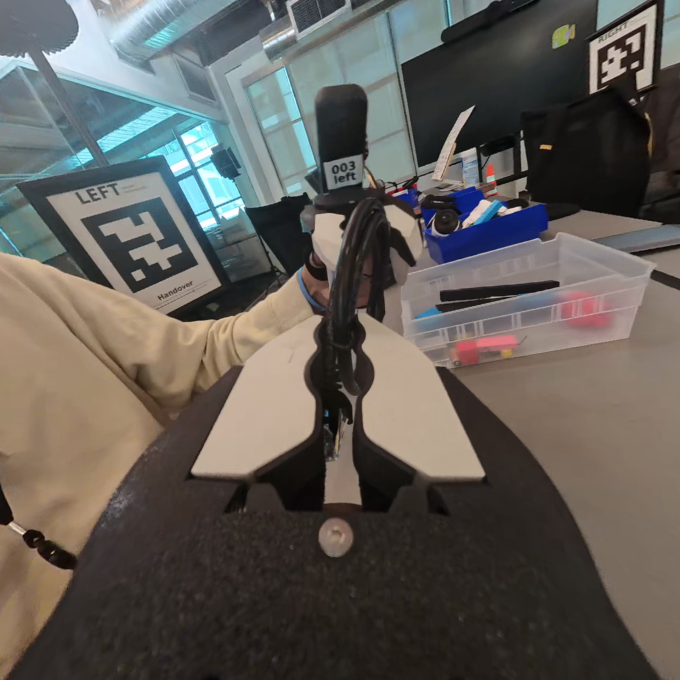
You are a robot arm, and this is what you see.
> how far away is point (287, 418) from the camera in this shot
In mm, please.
76 mm
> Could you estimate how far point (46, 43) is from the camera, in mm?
1188 mm
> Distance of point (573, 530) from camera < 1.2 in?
no
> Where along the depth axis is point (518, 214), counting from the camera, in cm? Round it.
77 cm
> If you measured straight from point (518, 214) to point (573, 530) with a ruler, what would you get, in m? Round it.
0.92 m
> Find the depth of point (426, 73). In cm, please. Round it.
296 cm
